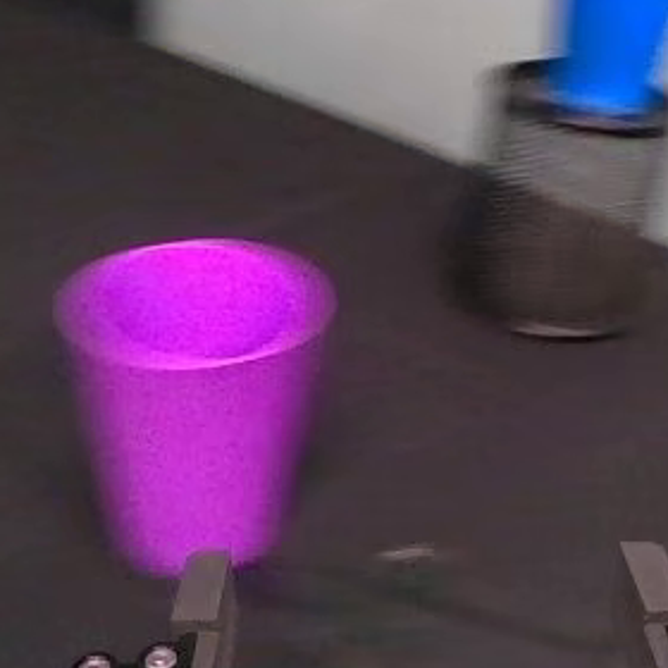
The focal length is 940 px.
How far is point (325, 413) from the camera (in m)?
0.345
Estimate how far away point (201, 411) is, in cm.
23.1
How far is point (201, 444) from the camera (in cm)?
23.8
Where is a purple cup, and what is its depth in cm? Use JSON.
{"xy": [192, 335], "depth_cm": 28.7}
